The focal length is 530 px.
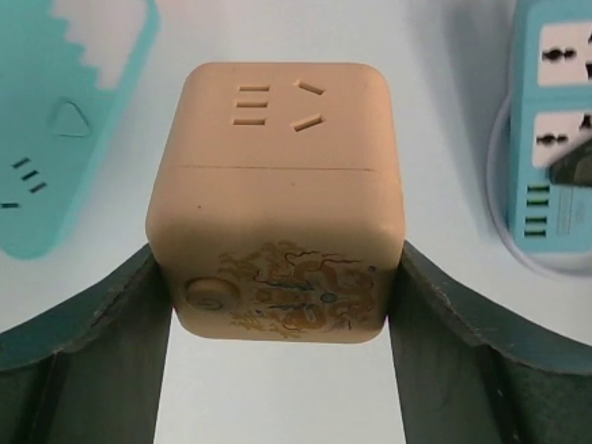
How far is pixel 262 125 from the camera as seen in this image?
0.12 m

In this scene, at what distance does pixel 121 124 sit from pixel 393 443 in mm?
247

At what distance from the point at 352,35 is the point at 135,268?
0.25 meters

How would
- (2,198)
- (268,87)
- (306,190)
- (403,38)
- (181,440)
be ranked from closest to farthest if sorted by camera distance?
(306,190) < (268,87) < (2,198) < (181,440) < (403,38)

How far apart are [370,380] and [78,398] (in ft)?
0.88

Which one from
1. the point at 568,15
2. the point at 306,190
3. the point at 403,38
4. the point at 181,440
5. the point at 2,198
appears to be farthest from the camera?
the point at 403,38

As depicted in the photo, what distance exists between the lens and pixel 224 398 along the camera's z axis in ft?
0.96

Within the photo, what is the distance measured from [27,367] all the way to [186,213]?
0.05m

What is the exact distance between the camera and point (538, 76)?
0.28 metres

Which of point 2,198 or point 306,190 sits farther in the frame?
point 2,198

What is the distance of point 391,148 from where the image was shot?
124 mm

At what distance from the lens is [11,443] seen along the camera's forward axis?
61 mm

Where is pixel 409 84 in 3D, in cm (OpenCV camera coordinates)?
(7.2, -8.9, 33.6)

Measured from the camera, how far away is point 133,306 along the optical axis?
0.345 ft

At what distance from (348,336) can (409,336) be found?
17 mm

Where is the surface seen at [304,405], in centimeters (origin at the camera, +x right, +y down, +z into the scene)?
(0.5, 10.4, 31.0)

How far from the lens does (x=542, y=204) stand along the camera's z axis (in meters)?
0.32

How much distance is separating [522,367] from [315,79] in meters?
0.09

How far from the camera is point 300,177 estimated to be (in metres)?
0.11

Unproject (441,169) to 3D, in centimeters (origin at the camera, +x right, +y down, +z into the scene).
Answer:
(9.5, -3.5, 34.6)

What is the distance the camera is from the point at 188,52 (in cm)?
28.3

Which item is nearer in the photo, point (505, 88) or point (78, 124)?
point (78, 124)

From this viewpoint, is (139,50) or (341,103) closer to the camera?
(341,103)
